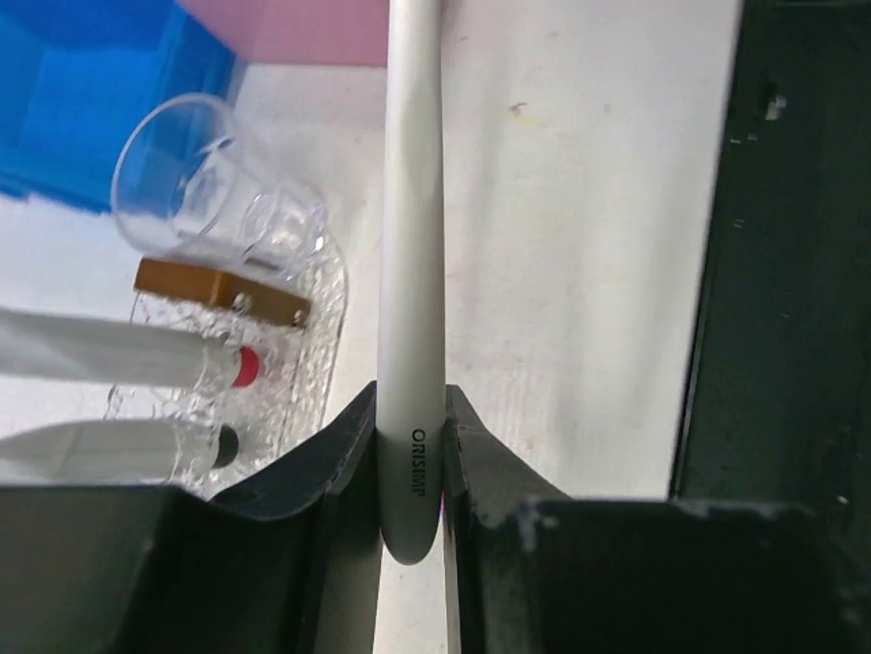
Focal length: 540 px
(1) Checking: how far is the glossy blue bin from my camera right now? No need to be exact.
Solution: 17 inches
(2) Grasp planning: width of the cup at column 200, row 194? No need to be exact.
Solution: 3 inches
